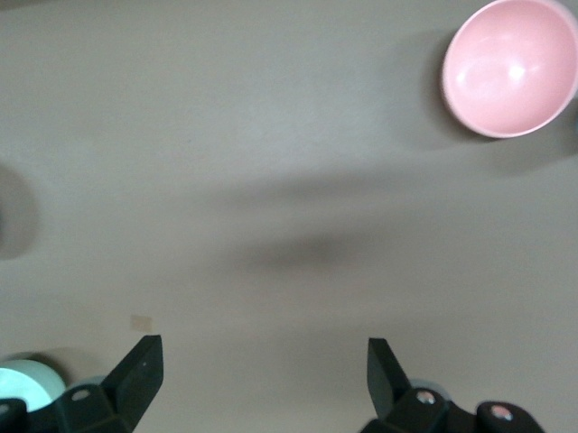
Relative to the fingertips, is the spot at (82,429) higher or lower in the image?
In the image, the spot at (82,429) appears lower than the fingertips.
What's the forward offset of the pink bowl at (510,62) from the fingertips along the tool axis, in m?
The pink bowl at (510,62) is 0.244 m ahead.
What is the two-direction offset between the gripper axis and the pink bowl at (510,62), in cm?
Go 25.7 cm right and 20.5 cm up.
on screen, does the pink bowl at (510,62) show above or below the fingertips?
The pink bowl at (510,62) appears above the fingertips in the 2D image.
